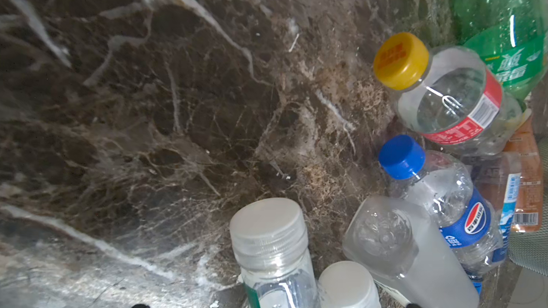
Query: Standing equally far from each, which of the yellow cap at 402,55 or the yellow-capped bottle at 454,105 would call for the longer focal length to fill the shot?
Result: the yellow cap
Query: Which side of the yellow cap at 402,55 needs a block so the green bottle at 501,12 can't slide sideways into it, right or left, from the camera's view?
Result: right
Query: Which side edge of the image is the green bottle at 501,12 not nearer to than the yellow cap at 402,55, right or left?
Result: left
